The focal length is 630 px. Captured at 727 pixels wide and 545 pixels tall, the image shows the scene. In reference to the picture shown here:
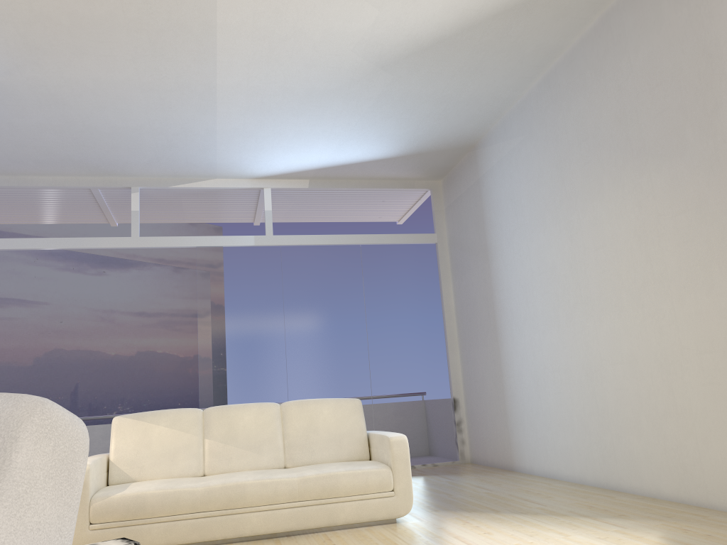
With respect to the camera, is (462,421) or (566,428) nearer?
(566,428)

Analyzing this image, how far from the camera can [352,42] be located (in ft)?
16.3

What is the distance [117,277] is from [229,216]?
4.86m

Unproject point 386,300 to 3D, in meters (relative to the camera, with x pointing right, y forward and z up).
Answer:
(0.29, 7.81, -0.35)

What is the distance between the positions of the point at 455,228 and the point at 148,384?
7.80m

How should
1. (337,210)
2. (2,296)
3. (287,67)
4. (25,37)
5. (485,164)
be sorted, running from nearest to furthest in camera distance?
(25,37) → (287,67) → (485,164) → (337,210) → (2,296)

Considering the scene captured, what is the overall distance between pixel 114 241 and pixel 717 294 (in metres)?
6.06

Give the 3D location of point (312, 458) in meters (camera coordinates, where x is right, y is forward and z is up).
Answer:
(-0.37, 4.65, -1.38)

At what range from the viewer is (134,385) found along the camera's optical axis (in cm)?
1239

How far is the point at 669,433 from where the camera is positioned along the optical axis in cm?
423

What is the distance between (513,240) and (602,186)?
1538 mm

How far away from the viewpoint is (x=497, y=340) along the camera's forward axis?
22.2 feet

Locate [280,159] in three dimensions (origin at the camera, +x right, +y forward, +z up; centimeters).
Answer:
(-95, 718, 129)

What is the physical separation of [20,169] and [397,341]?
4.70m

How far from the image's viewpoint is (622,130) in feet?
15.1

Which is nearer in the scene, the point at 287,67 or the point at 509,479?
the point at 287,67

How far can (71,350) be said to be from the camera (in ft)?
37.8

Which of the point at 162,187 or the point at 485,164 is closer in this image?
the point at 485,164

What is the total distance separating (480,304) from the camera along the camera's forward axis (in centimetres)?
717

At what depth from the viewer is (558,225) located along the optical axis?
551 centimetres

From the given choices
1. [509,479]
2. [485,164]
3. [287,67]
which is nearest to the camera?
[287,67]

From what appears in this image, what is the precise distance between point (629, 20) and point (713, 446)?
2958 millimetres

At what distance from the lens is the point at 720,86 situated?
12.2 ft
